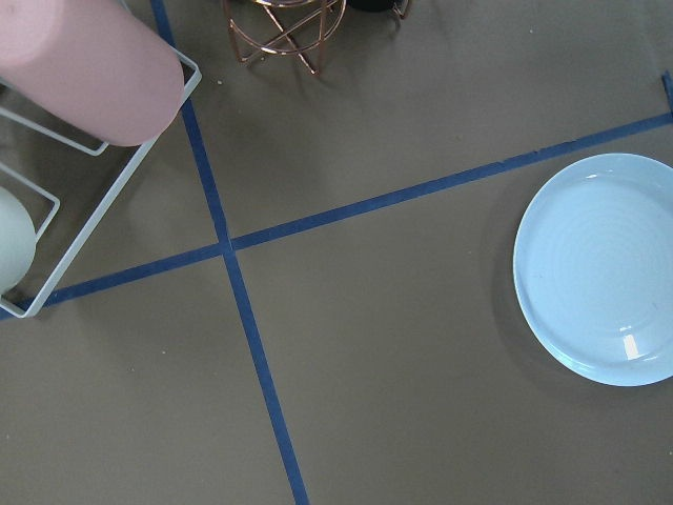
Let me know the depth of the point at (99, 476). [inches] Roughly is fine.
It's 14 in away.

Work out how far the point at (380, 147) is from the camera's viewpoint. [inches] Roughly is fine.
The point at (380, 147) sits about 16 in away.

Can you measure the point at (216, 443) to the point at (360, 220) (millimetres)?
Approximately 205 mm.

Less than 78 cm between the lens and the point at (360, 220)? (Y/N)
Y

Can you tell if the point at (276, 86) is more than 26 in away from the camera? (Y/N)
N

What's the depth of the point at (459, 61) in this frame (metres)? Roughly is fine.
The depth is 0.41 m.

